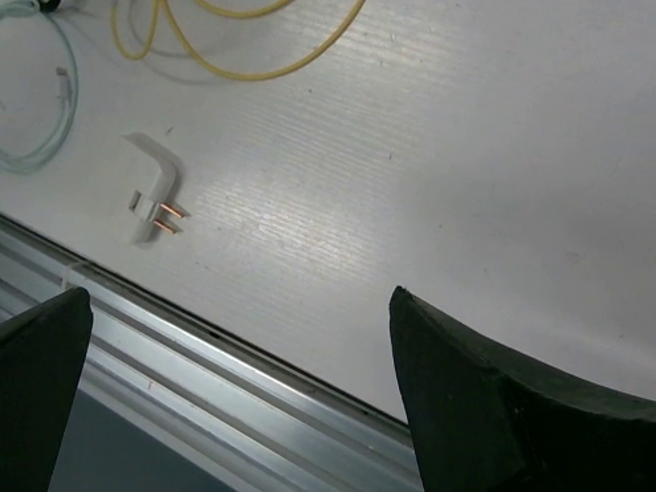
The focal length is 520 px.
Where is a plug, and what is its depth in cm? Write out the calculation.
Position in the image: (141, 167)
Endpoints: (131, 136), (148, 239)
Apparent size = √((148 - 131)² + (239 - 136)²) = 104 px
Actual size ≈ 7.0 cm
Depth = focal length × actual size / apparent size = 520 × 7.0 / 104 = 35.0 cm
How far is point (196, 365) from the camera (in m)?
0.352
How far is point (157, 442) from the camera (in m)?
0.376
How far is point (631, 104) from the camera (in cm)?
22.9
